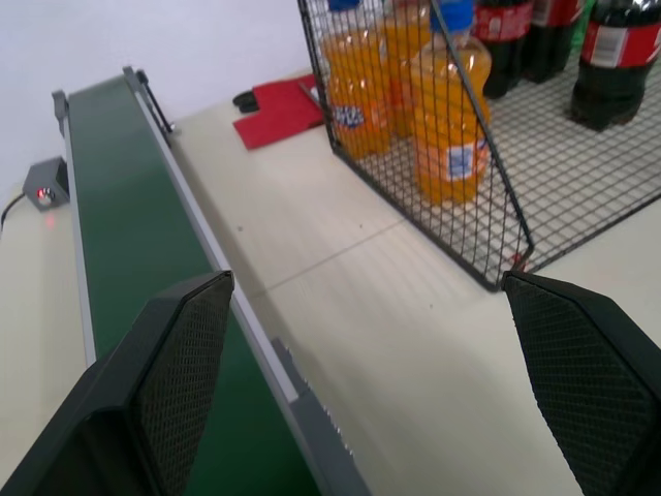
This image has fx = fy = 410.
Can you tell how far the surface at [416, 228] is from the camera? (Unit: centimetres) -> About 35.3 cm
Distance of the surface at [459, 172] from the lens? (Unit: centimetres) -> About 33.1 cm
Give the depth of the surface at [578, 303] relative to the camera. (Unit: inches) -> About 3.0 in
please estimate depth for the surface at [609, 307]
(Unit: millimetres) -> About 74 mm
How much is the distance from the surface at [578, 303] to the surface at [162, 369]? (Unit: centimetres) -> About 7.4 cm
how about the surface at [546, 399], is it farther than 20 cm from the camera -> Nope
